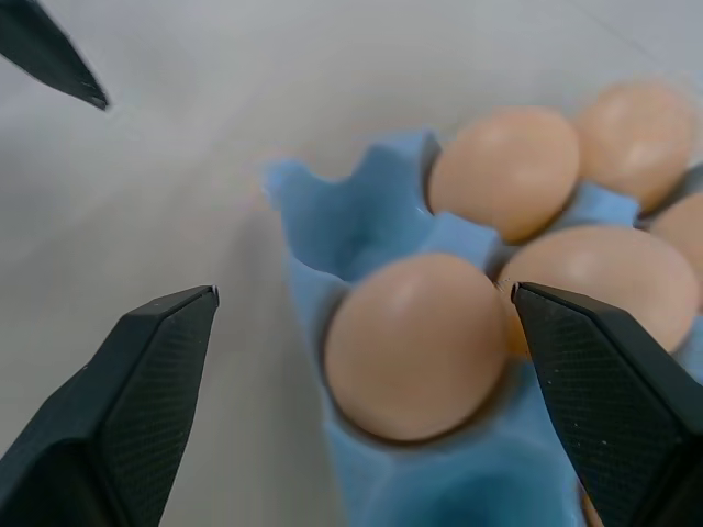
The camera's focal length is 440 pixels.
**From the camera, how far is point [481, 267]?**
That's 0.114 meters.

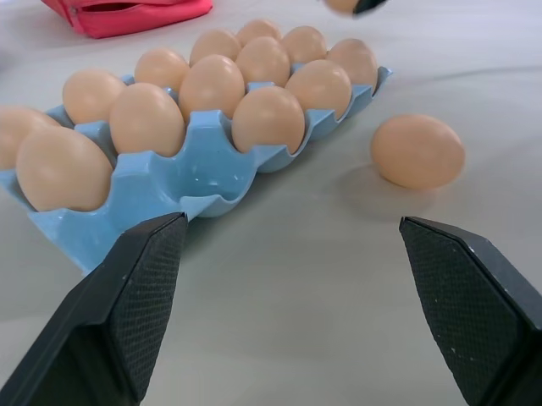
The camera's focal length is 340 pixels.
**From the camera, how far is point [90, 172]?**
That's 0.141 meters.

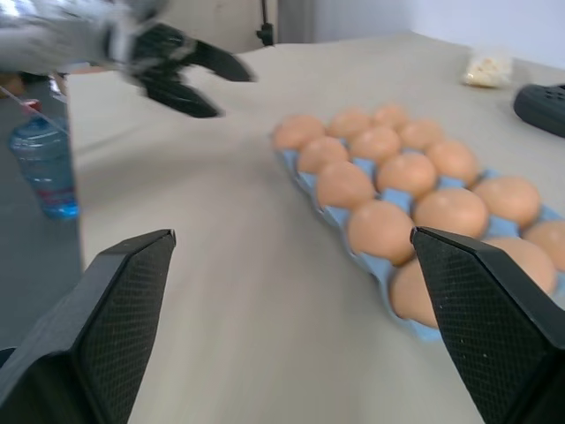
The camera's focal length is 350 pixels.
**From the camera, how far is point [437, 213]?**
That's 0.209 meters.

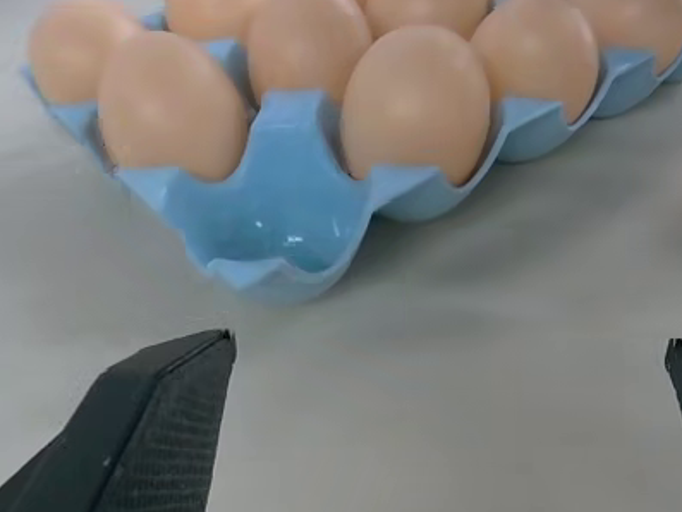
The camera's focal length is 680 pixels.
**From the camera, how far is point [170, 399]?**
That's 0.077 meters.

